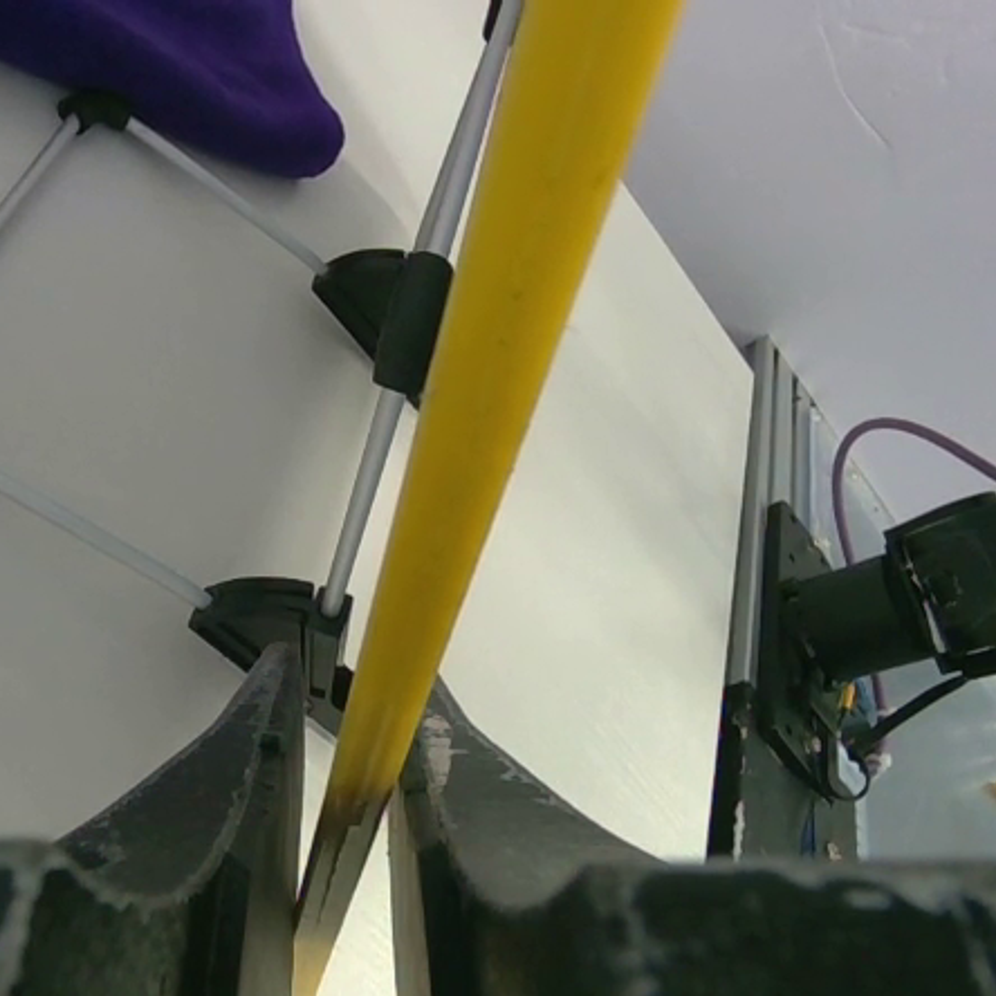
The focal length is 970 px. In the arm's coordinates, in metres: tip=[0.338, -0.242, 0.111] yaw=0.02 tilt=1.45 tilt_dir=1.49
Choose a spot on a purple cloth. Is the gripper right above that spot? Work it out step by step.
Purple cloth: pixel (198, 57)
Spot straight below the gripper: (42, 806)
Error right in the picture ≈ 0.005 m
Error up in the picture ≈ 0.263 m
Picture right, in the arm's axes = (cos(yaw), sin(yaw)) = (cos(0.02), sin(0.02)) = (1.000, 0.020)
Picture up, in the arm's axes = (-sin(yaw), cos(yaw)) = (-0.020, 1.000)
Move = error right × picture right + error up × picture up = 0.005 × (1.000, 0.020) + 0.263 × (-0.020, 1.000) = (0.000, 0.263) m
Goal = tip + move = (0.338, -0.242) + (0.000, 0.263) = (0.338, 0.021) m
Length of the move = √(0.000² + 0.263²) = 0.263 m
Lined up (within 0.02 m)? 0.263 ≥ 0.02, so no
